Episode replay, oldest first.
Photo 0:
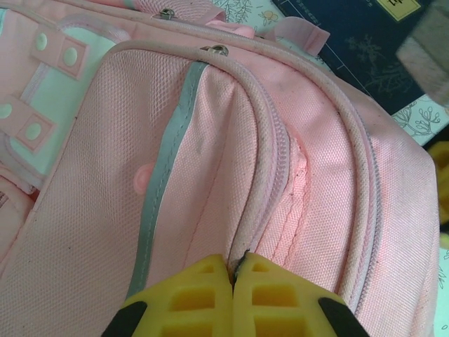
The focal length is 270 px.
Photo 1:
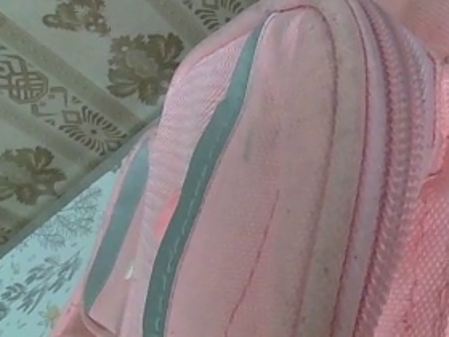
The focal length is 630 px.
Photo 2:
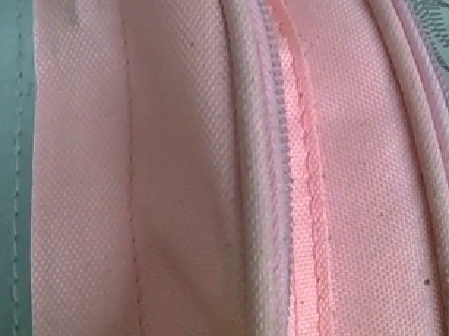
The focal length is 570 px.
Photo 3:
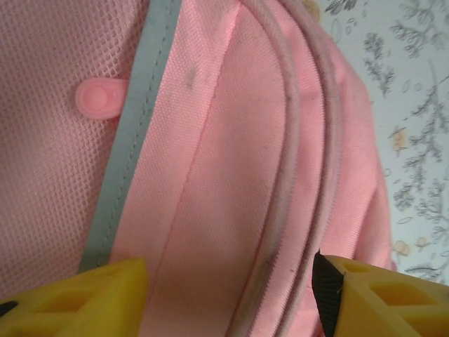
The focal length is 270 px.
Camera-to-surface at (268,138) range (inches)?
3.6 inches
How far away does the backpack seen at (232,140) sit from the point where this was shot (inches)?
3.7 inches
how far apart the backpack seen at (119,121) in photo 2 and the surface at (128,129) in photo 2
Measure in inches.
0.1 inches
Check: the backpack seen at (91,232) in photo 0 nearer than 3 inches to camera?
No
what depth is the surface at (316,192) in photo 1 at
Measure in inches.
3.7 inches
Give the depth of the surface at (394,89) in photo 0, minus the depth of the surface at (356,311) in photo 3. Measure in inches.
8.0 inches
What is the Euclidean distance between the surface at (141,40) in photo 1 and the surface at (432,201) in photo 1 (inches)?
16.3 inches
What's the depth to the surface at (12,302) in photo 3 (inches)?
2.5 inches
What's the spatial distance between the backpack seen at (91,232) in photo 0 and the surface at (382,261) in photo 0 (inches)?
5.2 inches
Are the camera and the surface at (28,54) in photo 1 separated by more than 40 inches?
No
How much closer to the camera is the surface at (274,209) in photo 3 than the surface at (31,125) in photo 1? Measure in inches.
16.4 inches
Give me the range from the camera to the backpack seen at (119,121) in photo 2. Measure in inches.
4.3 inches
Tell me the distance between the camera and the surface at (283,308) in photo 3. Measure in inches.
4.2 inches
